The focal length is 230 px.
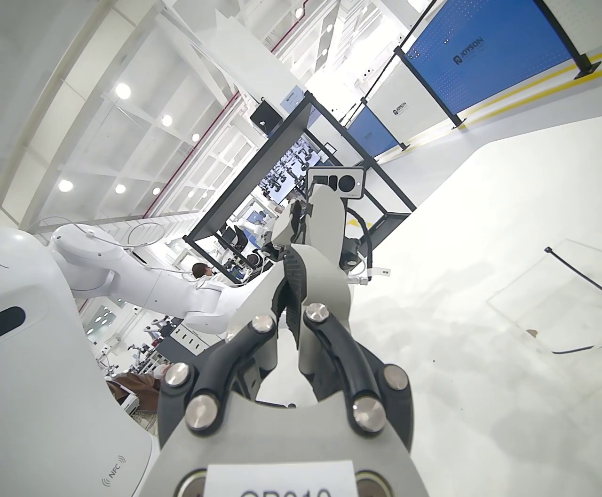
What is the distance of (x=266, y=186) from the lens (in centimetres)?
413.7

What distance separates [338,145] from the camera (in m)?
3.369

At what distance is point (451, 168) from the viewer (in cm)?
183.1

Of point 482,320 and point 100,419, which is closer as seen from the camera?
point 482,320

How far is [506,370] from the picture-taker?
0.634 feet

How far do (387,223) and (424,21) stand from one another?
2155 mm

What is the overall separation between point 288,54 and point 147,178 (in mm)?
3503

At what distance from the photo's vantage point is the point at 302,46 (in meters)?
4.278

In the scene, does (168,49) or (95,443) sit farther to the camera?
(168,49)

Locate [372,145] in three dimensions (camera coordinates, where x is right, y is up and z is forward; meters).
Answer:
(1.415, 1.826, 3.822)

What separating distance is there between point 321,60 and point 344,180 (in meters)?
6.414

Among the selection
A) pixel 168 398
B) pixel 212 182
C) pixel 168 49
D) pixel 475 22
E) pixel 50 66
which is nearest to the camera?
pixel 168 398

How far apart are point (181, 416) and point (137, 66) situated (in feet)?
13.042

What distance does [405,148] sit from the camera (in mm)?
3388

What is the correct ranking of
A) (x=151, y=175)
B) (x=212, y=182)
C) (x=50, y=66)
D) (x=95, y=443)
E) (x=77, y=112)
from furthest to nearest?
(x=212, y=182) > (x=151, y=175) > (x=77, y=112) > (x=50, y=66) > (x=95, y=443)

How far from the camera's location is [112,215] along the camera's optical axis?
13.648 feet

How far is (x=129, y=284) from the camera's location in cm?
45.0

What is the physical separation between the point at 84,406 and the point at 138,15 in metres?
3.356

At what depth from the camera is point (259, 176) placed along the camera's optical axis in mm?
1024

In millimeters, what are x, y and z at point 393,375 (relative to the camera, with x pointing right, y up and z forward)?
(31, -37, 68)

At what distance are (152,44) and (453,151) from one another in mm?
3643

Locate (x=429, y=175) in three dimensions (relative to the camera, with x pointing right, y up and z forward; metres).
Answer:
(1.320, 0.721, 2.080)

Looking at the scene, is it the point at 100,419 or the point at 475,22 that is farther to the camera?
the point at 475,22
